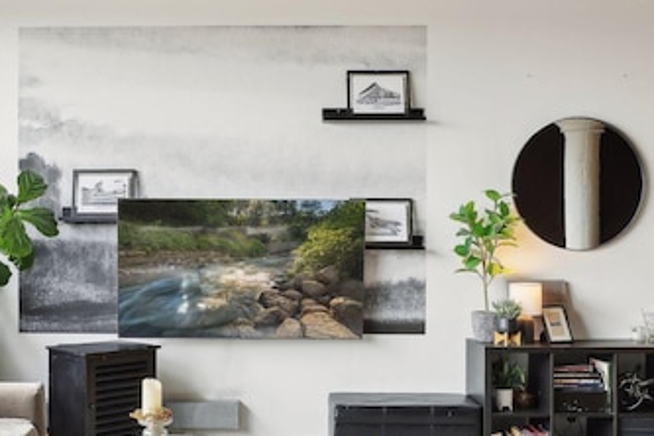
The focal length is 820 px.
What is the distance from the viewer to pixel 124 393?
440 centimetres

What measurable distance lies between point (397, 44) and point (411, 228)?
1088 millimetres

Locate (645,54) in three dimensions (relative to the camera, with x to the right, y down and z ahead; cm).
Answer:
(186, -96, 499)

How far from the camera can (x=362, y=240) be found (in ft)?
15.7

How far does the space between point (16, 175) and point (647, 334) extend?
3788 mm

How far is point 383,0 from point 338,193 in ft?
3.83

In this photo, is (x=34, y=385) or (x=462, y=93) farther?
(x=462, y=93)

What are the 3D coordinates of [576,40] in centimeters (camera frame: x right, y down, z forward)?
(146, -104, 498)

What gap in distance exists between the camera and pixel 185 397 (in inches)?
187

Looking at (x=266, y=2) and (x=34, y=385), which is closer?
(x=34, y=385)

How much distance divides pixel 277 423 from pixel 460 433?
107 cm

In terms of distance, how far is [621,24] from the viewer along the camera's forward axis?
16.4 feet

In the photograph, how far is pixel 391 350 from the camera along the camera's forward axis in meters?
4.84

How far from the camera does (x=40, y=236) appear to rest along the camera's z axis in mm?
4757

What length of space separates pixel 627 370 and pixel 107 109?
3396mm

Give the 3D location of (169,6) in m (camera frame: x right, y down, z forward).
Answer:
(-0.93, -1.25, 4.85)

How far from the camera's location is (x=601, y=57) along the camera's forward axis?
4.98m

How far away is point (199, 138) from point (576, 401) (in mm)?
2618

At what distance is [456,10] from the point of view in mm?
4951

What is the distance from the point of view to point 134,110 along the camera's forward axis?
15.8 feet

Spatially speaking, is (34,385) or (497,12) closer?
(34,385)
